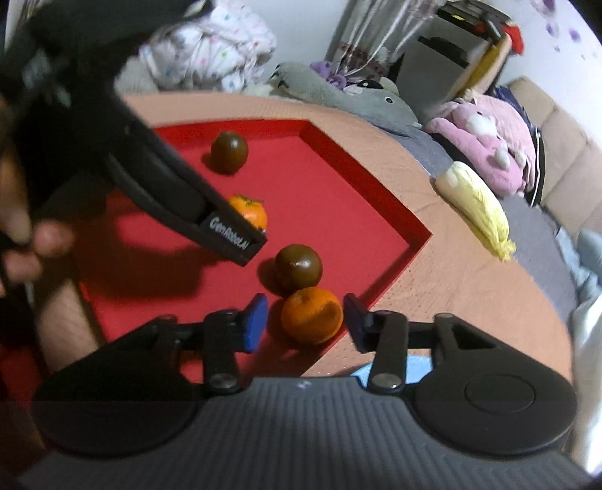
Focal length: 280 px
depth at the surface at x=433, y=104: 63 inches
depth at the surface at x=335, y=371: 7 inches
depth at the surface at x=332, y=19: 47 inches
